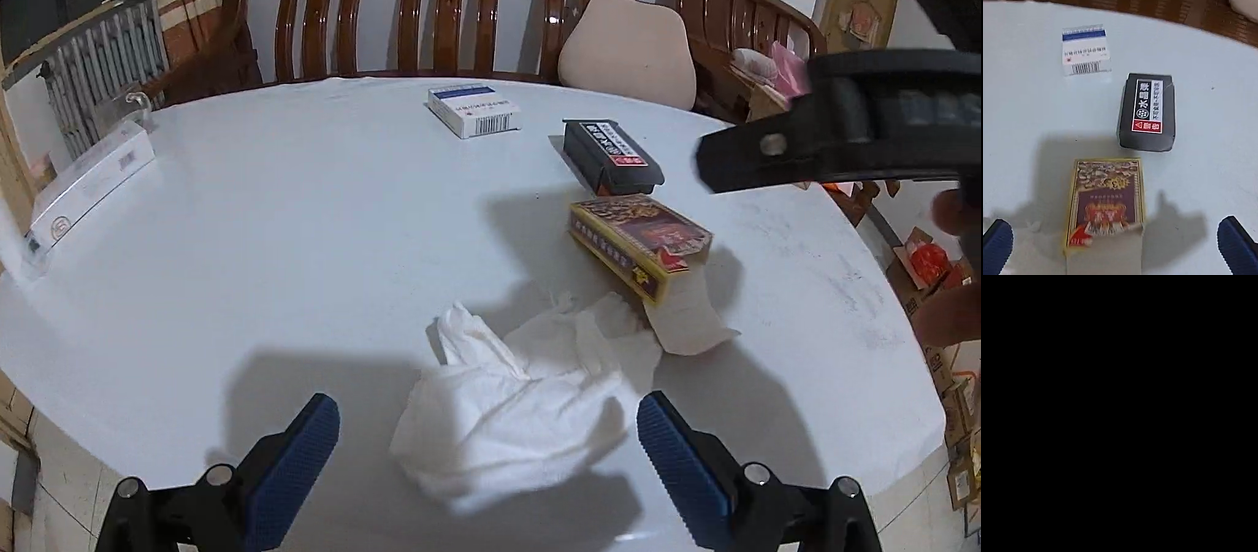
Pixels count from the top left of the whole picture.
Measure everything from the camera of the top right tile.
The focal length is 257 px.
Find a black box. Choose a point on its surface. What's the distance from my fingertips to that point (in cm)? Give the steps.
Where the fingertips would meet: pixel (1119, 220), depth ≈ 12.9 cm
Black box: pixel (1147, 112), depth ≈ 24.5 cm
Forward = object depth - fingertip depth = 24.5 - 12.9 = 11.6 cm
Right of the fingertips ≈ 2.8 cm
Down from the fingertips ≈ -7.3 cm
Distance = √(forward² + right² + down²) = √(11.6² + 2.8² + (-7.3)²) = 14.0 cm
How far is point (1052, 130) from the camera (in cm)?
26.7
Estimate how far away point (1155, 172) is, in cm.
23.9
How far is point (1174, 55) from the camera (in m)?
0.33
